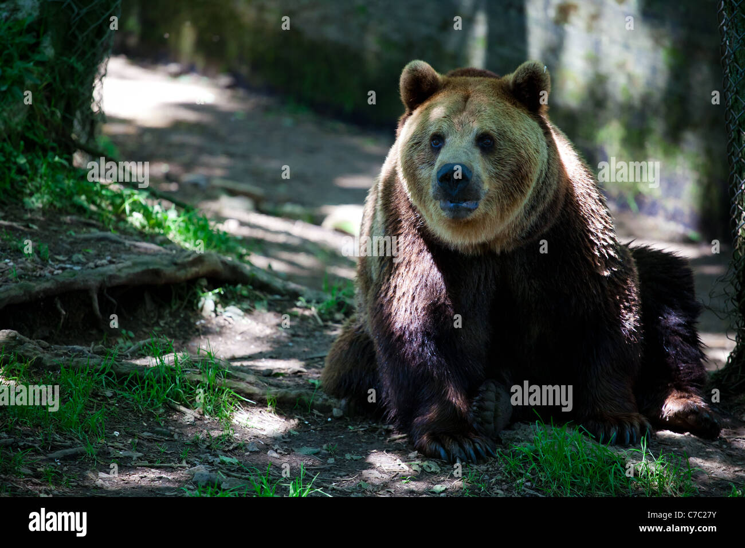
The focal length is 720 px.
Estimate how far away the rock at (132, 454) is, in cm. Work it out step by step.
Endpoints: (119, 452), (143, 456)
Actual span ≈ 14.1 cm
Span in the image = √((143 - 119)² + (456 - 452)²) = 24 px
Distance from the camera = focal length × actual span / span in the image = 720 × 14.1 / 24 = 423.0 cm
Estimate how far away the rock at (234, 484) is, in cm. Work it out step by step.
Endpoints: (220, 485), (251, 485)
Actual span ≈ 17.2 cm
Span in the image = 251 - 220 = 31 px
Distance from the camera = focal length × actual span / span in the image = 720 × 17.2 / 31 = 399.5 cm
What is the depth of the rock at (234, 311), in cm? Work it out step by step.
Endpoints: (223, 310), (244, 314)
Actual span ≈ 19.6 cm
Span in the image = √((244 - 223)² + (314 - 310)²) = 21 px
Distance from the camera = focal length × actual span / span in the image = 720 × 19.6 / 21 = 672.0 cm
